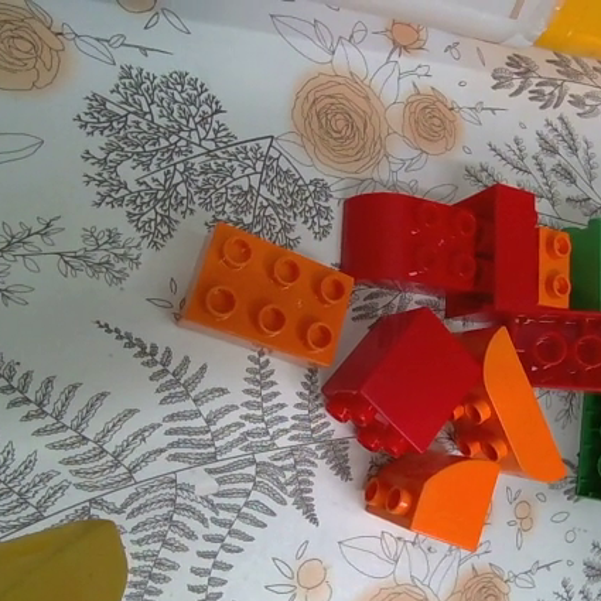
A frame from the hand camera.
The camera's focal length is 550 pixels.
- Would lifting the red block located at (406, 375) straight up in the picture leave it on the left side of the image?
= no
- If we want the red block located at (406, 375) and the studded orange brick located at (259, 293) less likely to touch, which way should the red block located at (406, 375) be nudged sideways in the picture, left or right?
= right
